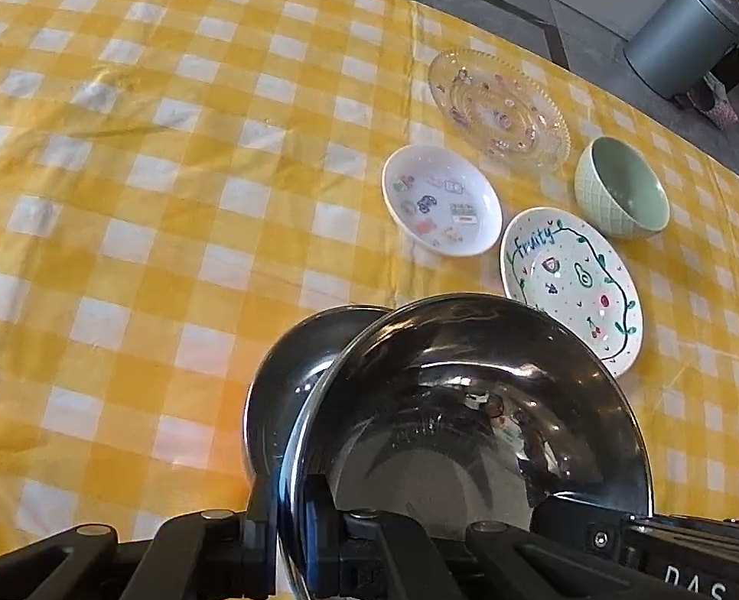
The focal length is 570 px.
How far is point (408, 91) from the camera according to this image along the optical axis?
0.48m

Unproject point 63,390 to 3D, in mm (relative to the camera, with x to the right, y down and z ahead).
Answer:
(-166, 48, 277)

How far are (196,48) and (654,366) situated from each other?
1.529 ft

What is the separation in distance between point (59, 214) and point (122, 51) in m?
0.16

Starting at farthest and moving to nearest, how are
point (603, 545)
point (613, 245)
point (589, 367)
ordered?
point (613, 245) → point (589, 367) → point (603, 545)

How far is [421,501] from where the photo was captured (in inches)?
7.43

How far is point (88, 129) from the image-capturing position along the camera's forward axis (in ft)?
1.15

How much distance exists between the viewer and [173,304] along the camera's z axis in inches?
12.69

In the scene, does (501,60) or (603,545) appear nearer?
(603,545)

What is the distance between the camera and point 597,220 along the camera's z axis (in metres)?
0.47

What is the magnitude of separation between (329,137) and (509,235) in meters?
0.15

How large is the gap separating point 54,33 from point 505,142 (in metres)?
0.40

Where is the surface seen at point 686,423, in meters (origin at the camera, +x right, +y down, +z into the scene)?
(0.286, 0.102, 0.445)

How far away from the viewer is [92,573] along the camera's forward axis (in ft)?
0.24

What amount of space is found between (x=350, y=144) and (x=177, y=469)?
0.879ft

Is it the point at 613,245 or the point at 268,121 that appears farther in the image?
the point at 613,245

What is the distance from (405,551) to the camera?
8.9 centimetres

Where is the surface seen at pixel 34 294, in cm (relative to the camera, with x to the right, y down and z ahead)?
(-19.4, -0.7, 29.2)

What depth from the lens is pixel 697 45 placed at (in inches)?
55.56

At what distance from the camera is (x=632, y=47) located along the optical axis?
5.253ft

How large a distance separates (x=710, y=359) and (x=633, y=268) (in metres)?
0.13

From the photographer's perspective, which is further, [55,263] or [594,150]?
[594,150]

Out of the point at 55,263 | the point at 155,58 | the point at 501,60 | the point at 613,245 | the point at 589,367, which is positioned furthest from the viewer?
the point at 501,60
